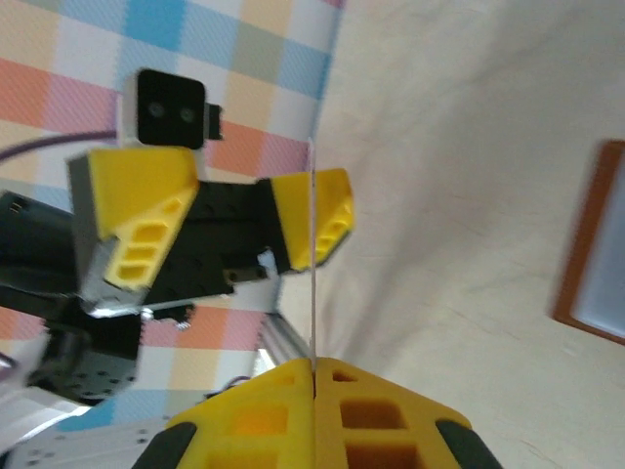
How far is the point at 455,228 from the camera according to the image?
0.34 meters

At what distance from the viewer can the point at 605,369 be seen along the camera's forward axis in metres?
0.21

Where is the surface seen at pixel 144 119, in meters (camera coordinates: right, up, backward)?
(-0.089, 0.063, -0.208)

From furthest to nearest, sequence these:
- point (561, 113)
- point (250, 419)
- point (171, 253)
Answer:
point (561, 113) → point (171, 253) → point (250, 419)

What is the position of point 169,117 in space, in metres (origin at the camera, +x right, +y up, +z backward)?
(-0.078, 0.067, -0.216)

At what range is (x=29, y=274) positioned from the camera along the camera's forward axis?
0.728 ft

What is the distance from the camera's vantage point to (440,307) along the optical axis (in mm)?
338

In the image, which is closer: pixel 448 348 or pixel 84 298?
pixel 84 298

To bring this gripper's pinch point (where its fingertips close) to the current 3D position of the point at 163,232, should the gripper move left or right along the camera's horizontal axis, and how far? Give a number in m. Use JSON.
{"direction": "left", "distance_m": 0.056}

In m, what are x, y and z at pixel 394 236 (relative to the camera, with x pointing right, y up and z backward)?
(0.093, -0.001, -0.417)

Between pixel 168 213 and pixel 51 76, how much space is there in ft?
2.02

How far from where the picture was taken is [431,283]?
1.161ft

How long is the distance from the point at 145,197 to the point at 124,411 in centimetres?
73.0

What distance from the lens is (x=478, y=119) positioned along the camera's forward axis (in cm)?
33.4

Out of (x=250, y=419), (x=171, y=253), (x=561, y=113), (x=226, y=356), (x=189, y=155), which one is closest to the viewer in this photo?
(x=250, y=419)

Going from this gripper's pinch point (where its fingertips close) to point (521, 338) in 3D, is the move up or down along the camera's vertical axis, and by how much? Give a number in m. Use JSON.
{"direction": "down", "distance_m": 0.036}

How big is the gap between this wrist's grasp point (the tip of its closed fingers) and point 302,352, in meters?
0.52

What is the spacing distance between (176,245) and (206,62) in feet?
1.84

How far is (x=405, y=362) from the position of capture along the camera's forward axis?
1.206ft

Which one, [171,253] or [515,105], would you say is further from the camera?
[515,105]

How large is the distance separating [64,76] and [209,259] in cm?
56.4

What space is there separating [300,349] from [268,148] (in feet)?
1.22

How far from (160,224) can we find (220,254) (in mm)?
79

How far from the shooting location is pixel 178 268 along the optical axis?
19.9 centimetres

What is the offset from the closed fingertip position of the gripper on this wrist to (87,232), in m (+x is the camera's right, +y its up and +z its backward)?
(-0.082, 0.036, -0.047)

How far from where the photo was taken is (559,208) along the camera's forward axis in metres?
0.25

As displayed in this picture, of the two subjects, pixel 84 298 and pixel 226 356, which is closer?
pixel 84 298
